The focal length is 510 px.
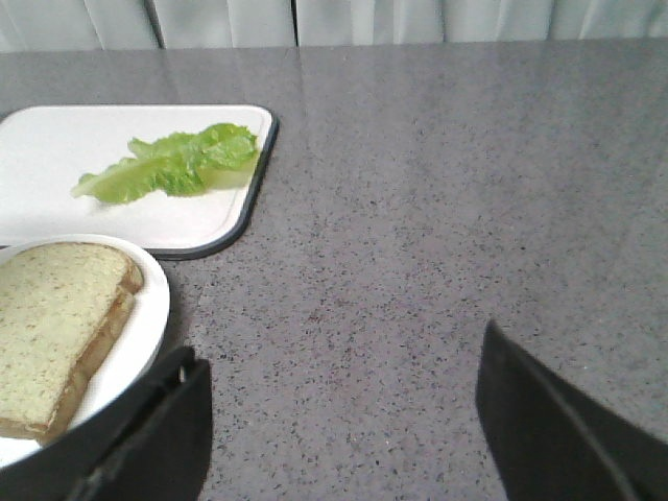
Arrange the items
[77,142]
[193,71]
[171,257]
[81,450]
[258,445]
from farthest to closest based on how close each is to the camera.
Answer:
[193,71] → [77,142] → [171,257] → [258,445] → [81,450]

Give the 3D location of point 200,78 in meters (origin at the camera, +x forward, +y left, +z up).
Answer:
(0.649, 0.163, 0.201)

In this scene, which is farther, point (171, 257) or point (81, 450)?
point (171, 257)

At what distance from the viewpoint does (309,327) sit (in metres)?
0.344

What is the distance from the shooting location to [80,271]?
1.176ft

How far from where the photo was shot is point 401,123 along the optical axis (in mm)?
540

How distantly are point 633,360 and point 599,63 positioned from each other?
1.458 feet

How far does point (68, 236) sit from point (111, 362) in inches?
4.75

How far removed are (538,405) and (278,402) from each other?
23.8cm

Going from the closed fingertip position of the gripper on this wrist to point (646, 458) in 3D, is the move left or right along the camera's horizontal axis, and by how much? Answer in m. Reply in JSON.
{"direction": "right", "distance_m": 0.038}

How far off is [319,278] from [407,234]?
83 millimetres

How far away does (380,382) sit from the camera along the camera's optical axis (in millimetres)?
310

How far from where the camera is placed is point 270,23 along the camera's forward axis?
2.295 feet

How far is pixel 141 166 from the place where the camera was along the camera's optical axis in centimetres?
46.1

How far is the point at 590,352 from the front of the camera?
319mm

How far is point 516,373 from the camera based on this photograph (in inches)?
3.71

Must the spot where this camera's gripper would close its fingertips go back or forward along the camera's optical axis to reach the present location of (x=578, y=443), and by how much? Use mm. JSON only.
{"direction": "back", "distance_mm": 44}

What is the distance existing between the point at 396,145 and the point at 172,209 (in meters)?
0.221

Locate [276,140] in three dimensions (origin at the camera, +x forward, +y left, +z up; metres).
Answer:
(0.528, 0.056, 0.101)

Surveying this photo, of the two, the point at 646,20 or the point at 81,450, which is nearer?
the point at 81,450

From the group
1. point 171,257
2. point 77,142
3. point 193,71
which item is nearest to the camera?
point 171,257

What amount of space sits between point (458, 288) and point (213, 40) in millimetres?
545

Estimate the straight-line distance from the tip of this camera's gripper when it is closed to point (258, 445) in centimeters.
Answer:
19.3

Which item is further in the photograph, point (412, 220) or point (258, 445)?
point (412, 220)

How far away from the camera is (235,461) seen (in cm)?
27.9

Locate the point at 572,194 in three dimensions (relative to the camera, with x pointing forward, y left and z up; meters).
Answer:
(0.436, -0.203, 0.037)

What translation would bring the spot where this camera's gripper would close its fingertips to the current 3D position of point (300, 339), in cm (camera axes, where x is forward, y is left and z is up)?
(22.1, 2.3, -3.5)
